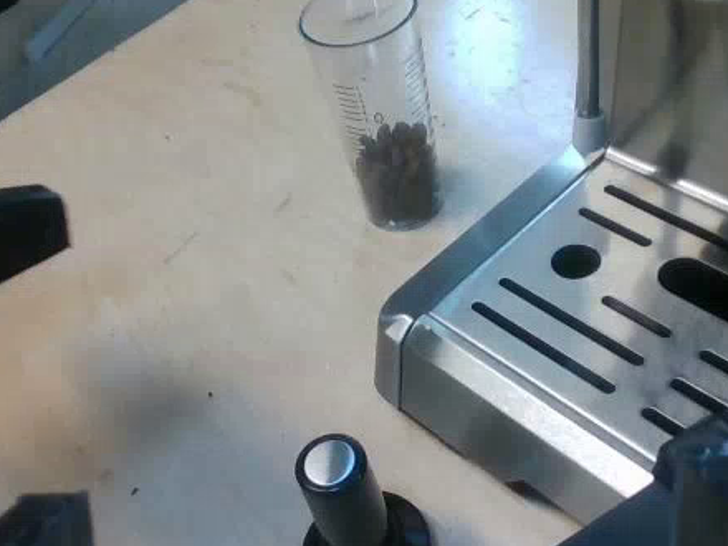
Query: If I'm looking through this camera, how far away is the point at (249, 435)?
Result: 43.6cm.
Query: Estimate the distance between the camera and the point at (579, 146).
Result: 39.7cm.
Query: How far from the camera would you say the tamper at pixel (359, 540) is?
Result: 35.2cm.
